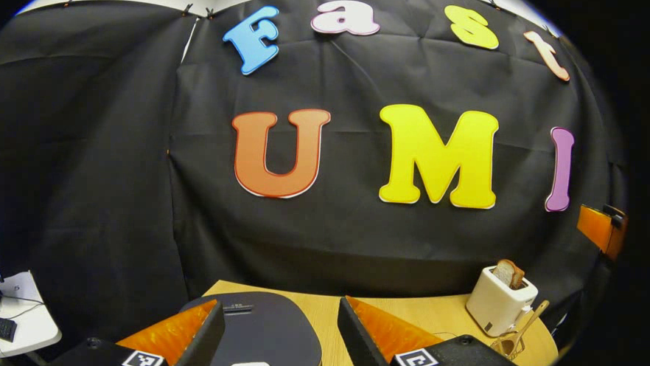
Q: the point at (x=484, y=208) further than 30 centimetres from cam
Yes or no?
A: Yes.
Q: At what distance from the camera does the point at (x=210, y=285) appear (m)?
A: 0.736 metres.
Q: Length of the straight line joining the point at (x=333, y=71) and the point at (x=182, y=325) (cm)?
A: 72.2 centimetres.
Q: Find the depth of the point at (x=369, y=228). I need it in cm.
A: 60.8 centimetres.
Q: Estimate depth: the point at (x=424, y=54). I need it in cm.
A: 54.3 centimetres.
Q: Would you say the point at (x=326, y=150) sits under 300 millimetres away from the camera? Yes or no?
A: No.
